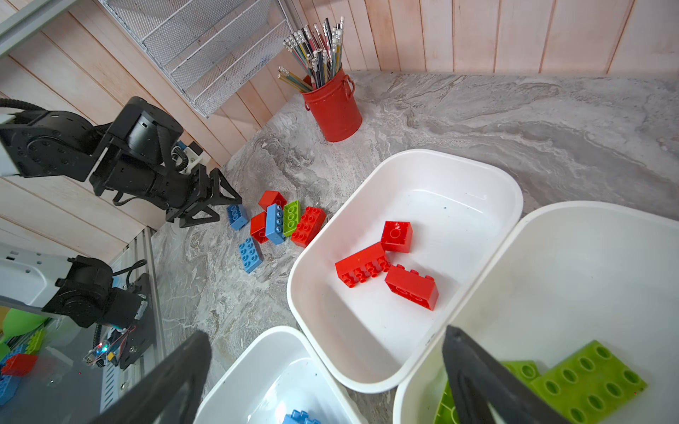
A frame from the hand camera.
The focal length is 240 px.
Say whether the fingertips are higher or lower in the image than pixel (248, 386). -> higher
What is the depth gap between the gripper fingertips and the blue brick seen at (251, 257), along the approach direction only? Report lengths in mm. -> about 279 millimeters
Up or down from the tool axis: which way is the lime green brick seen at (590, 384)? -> down
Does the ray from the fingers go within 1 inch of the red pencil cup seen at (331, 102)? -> no
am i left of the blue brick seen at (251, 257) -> no
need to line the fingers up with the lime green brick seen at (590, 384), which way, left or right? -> right
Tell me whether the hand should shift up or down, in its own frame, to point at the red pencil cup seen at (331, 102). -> up
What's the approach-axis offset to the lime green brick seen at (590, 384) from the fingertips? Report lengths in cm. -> about 3.4 centimeters
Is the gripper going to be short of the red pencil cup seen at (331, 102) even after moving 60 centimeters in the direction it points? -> no
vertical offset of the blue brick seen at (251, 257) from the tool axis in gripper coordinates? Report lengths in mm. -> down: 177 millimeters
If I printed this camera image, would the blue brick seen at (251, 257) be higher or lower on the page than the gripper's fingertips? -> higher
